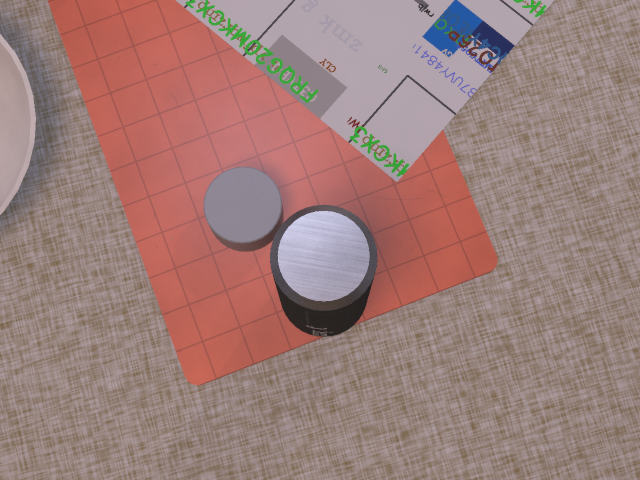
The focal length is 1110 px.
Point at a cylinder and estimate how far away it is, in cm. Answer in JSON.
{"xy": [243, 208], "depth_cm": 65.6}
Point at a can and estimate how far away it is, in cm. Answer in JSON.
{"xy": [323, 269], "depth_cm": 54.3}
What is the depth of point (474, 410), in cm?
66.5
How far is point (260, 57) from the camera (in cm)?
70.4
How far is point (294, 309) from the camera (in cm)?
57.7
